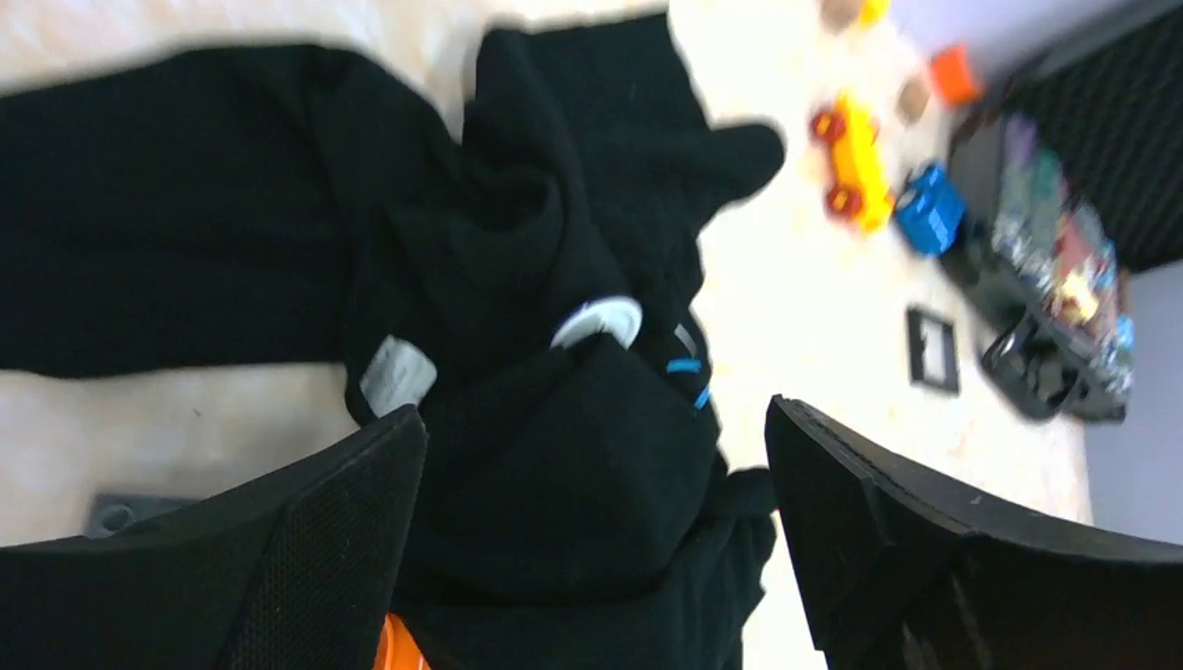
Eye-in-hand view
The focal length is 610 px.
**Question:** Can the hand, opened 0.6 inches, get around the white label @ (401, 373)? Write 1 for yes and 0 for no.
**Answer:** 0

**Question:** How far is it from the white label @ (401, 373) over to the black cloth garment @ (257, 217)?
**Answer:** Close to 3 inches.

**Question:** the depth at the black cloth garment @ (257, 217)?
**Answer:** Around 9 inches.

